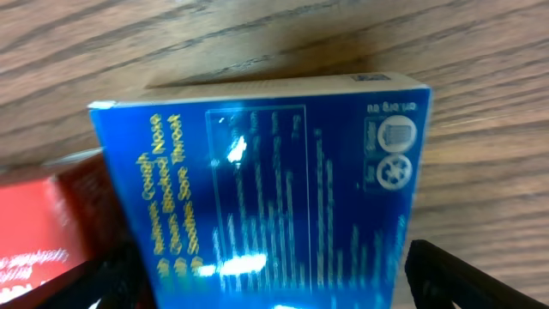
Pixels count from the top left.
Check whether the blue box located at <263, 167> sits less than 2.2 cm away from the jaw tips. No
